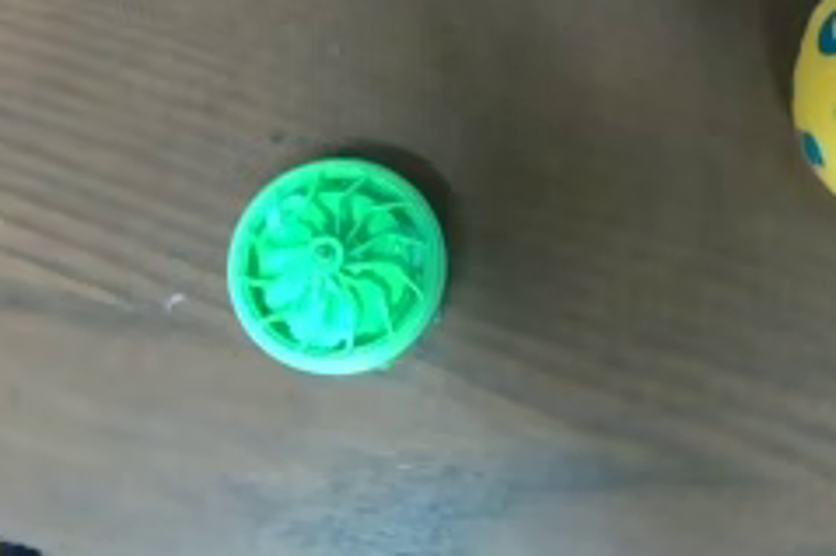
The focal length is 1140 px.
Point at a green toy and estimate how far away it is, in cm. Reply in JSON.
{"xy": [341, 243], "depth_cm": 26.9}
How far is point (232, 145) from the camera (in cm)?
30.0
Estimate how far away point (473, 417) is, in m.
0.288
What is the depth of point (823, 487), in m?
0.288
